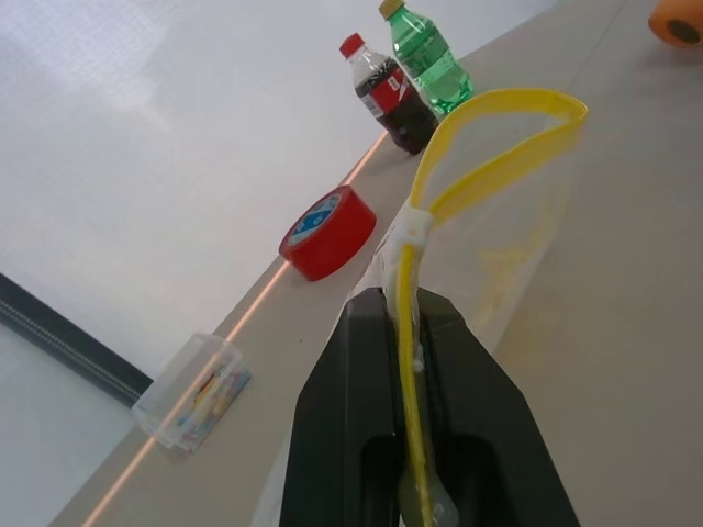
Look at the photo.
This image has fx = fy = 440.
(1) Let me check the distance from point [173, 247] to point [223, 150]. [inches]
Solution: 7.7 inches
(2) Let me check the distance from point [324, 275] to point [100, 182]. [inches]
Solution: 18.5 inches
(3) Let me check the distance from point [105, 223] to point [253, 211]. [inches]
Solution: 9.8 inches
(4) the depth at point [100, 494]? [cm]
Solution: 47.2 centimetres
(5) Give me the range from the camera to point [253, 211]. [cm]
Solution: 81.9 centimetres
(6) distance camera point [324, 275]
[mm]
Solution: 460 millimetres
